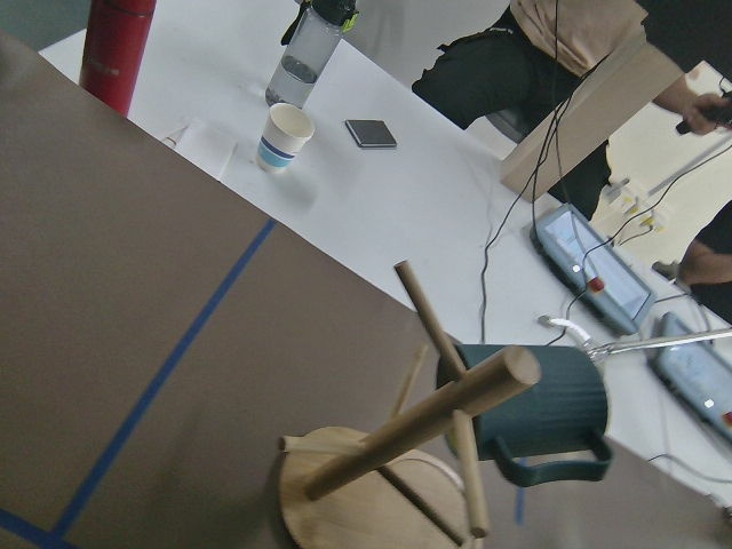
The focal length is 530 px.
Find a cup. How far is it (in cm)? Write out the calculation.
Pixel: (288, 128)
Opposite edges: (276, 171), (295, 107)
Size in pixels = √((295 - 276)² + (171 - 107)²) = 67 px
Physical size ≈ 10.3 cm
Depth = focal length · physical size / size in pixels = 530 · 10.3 / 67 = 81.5 cm
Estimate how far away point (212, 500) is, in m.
0.445
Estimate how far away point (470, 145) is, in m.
1.241
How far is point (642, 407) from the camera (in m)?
1.003
